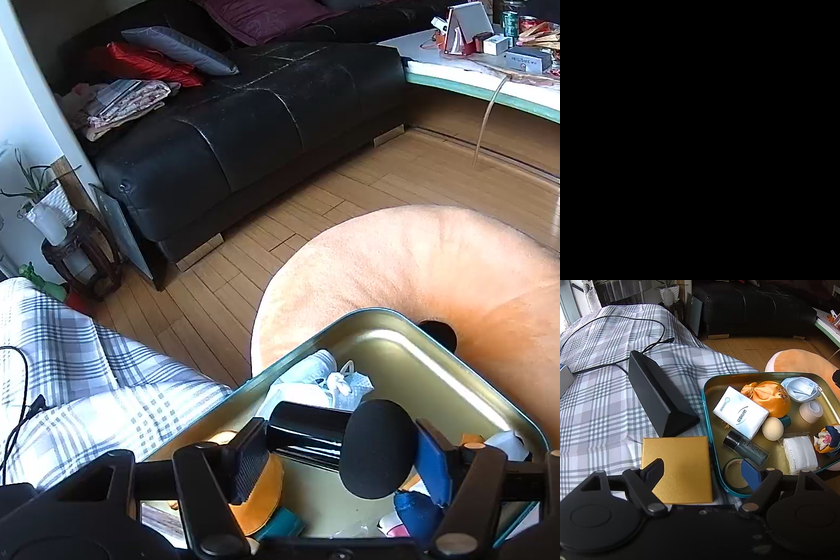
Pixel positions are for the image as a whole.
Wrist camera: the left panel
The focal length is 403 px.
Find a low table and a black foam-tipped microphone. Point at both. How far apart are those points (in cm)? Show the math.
Low table: at (524, 76), depth ≈ 84.9 cm
Black foam-tipped microphone: at (375, 448), depth ≈ 12.5 cm
Difference in the image plane ≈ 89.6 cm
Depth difference = 84.9 - 12.5 = 72.4 cm
Distance = √(difference in the image plane² + depth difference²) = √(89.6² + 72.4²) = 115.2 cm
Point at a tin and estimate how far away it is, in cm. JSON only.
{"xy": [468, 374], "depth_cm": 27.4}
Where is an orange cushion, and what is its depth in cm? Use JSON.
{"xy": [444, 263], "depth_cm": 37.9}
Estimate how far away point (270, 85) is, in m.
0.96
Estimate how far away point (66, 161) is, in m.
0.91
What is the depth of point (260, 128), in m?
0.94
